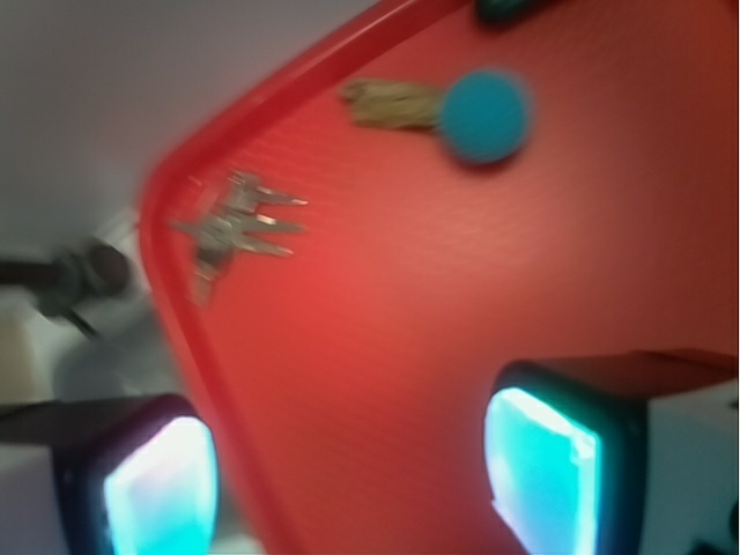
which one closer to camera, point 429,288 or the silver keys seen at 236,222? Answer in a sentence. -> In the depth comparison of point 429,288 and the silver keys seen at 236,222, the closer one is point 429,288.
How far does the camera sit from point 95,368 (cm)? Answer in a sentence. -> Point 95,368 has a depth from the camera of 27.8 cm.
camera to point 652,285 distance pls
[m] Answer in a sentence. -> Seen from the camera, point 652,285 lies at a depth of 0.168 m.
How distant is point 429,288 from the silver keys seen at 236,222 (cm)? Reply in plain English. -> Straight-line distance, the silver keys seen at 236,222 to point 429,288: 12.0 cm.
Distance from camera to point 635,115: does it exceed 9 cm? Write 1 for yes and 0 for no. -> 1
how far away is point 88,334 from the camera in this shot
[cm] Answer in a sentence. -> Measured from the camera, point 88,334 is 27.7 cm away.
